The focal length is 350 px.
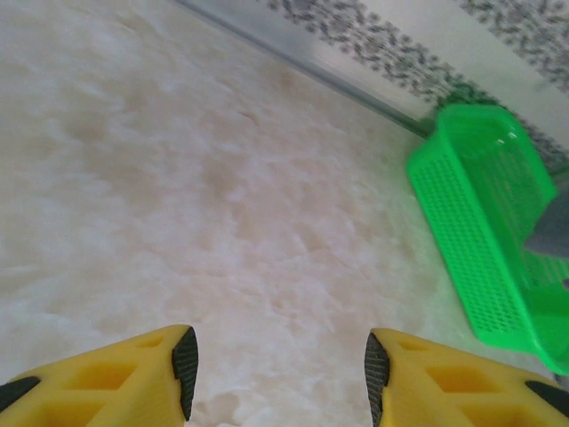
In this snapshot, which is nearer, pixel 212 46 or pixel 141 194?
pixel 141 194

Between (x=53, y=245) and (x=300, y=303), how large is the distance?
232 mm

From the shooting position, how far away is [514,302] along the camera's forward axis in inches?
16.43

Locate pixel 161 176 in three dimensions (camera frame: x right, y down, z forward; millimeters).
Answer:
(-113, -38, 337)

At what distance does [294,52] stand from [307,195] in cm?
22.0

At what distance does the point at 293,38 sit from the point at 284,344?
39.9 centimetres

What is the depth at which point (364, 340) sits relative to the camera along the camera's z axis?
39.8cm

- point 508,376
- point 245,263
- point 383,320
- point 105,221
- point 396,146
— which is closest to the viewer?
point 508,376

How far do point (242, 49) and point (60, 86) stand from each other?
0.741ft

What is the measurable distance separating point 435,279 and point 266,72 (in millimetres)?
371

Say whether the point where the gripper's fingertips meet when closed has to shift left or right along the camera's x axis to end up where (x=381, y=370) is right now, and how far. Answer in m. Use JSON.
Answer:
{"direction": "right", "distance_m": 0.023}

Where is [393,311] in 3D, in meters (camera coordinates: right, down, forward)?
(0.143, 0.119, 0.435)

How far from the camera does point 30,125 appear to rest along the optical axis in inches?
11.49

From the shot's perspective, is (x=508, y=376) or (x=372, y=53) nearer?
(x=508, y=376)

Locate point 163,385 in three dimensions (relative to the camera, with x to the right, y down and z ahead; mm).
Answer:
(-23, 34, 70)

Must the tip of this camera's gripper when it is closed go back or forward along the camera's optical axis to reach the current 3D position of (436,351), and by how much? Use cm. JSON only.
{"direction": "back", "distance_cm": 1.8}

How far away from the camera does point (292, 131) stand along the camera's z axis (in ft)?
1.47

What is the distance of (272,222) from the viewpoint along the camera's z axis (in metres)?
0.39

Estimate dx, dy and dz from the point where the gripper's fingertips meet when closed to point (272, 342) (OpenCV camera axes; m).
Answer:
(-0.007, 0.089, 0.246)

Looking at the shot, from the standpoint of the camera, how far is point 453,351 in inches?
2.97

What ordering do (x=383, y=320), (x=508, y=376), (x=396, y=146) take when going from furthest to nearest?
(x=396, y=146)
(x=383, y=320)
(x=508, y=376)

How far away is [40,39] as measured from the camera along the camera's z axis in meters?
0.32

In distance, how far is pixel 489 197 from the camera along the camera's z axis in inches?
25.03

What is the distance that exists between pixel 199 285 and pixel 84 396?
0.27 metres

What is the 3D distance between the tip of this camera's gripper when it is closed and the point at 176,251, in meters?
0.25

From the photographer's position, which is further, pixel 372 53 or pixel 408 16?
pixel 372 53

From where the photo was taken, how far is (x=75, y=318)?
26.4 centimetres
